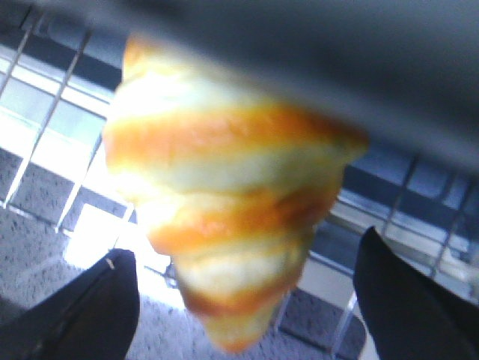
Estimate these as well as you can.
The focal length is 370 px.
the bread @ <228, 170> lateral displacement: left: 0.005 meters
the bread @ <228, 170> z-depth: 0.099 meters
